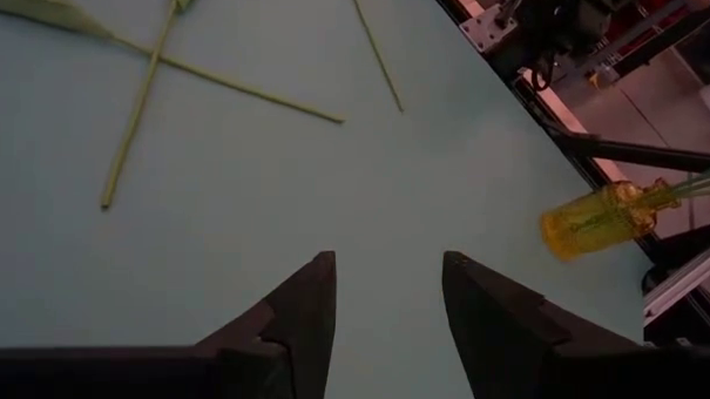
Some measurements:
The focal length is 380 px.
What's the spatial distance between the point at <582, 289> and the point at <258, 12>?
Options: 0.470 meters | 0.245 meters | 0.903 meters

0.470 meters

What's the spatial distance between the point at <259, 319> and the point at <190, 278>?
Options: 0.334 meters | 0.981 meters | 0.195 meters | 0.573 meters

0.195 meters

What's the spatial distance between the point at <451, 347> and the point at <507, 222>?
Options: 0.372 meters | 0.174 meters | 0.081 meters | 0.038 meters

0.174 meters

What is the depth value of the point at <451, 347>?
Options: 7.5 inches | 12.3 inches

12.3 inches

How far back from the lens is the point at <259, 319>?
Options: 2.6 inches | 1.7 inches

2.6 inches

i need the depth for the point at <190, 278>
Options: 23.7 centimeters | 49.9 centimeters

23.7 centimeters

